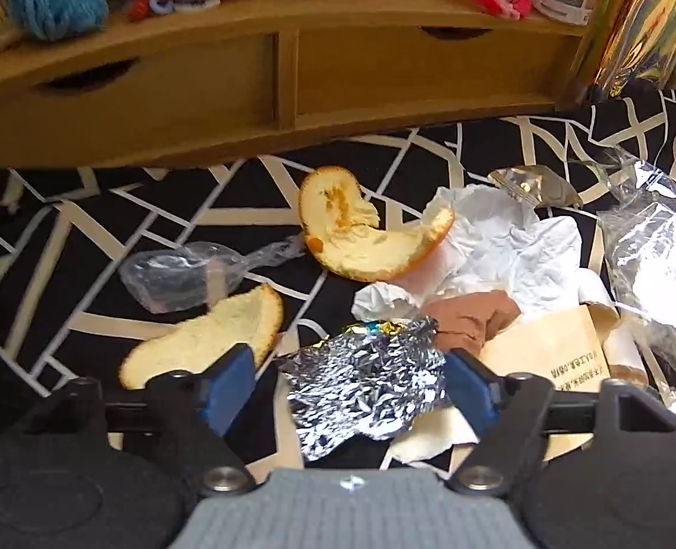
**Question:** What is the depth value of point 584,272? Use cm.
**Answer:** 20.3

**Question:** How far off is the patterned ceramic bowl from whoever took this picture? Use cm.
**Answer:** not in this picture

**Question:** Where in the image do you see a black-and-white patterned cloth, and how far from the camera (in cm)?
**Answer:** 65,237, 20.4 cm

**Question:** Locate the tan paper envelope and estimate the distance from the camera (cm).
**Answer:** 553,348, 17.8 cm

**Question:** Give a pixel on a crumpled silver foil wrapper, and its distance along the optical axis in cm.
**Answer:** 364,378, 16.9 cm

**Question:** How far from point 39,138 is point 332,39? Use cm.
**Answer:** 18.7

